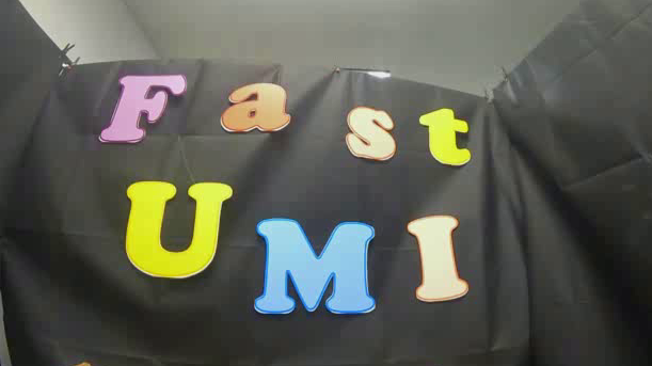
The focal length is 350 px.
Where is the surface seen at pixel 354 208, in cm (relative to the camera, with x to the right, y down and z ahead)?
(7.5, 7.5, 90.5)

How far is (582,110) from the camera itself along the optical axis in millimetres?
699

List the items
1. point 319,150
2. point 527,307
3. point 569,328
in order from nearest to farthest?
point 569,328, point 527,307, point 319,150

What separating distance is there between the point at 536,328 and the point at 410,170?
23.38 inches

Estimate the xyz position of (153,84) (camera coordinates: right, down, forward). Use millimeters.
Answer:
(-621, -433, 1119)

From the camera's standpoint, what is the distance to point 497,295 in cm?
76.4

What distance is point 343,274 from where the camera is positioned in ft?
2.706

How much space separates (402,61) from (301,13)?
87.8cm

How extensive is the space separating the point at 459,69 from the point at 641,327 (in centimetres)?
249.7

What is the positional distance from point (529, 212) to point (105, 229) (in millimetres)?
1181

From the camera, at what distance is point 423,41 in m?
2.350

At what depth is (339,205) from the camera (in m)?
0.908

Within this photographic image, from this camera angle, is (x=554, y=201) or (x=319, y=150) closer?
(x=554, y=201)

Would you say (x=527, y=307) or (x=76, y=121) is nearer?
(x=527, y=307)

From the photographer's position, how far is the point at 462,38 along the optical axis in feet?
7.346

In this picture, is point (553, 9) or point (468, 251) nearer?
point (468, 251)

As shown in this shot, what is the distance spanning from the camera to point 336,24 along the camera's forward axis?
236.1 centimetres

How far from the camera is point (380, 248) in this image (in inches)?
33.77

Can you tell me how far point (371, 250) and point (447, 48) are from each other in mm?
2175

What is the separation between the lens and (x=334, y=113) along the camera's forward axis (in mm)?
1045

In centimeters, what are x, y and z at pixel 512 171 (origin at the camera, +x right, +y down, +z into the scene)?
(54.4, -5.9, 92.9)

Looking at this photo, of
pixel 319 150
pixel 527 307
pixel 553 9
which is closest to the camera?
pixel 527 307

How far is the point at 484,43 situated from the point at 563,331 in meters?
2.359
